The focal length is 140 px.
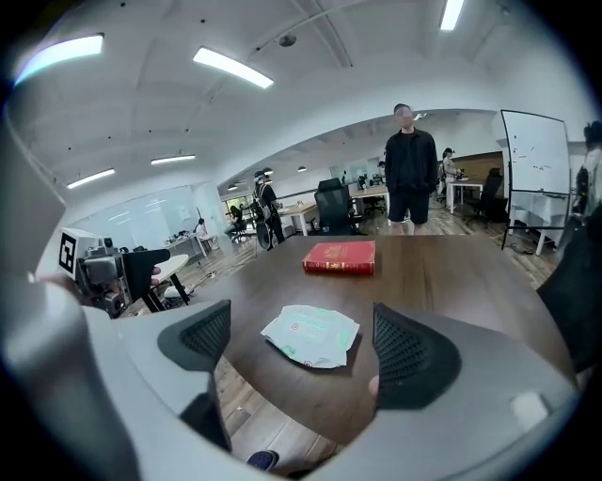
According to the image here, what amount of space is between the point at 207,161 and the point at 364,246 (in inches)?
257.66

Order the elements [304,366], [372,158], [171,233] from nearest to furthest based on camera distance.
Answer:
1. [304,366]
2. [171,233]
3. [372,158]

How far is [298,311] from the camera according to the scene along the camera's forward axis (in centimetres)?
34.3

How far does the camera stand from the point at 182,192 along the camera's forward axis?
4105mm

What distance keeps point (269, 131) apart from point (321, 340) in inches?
170.73

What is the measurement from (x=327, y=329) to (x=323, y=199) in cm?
208.3

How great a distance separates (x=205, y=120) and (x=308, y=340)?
517.9cm

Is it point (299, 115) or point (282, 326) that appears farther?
point (299, 115)

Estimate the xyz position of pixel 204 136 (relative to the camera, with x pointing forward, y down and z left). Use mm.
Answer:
(3652, -3357, 3281)

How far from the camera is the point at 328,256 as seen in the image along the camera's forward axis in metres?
0.575

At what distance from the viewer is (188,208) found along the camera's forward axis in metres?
4.313

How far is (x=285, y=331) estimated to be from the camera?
0.293 meters

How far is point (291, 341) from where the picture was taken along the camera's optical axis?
10.49 inches

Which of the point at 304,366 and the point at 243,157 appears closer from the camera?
the point at 304,366

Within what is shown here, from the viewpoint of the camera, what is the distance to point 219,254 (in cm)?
397.7

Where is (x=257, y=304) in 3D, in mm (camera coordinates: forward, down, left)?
(455, 242, 155)

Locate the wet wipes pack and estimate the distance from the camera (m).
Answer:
(310, 335), 0.269 m

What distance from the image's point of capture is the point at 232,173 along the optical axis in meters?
4.492
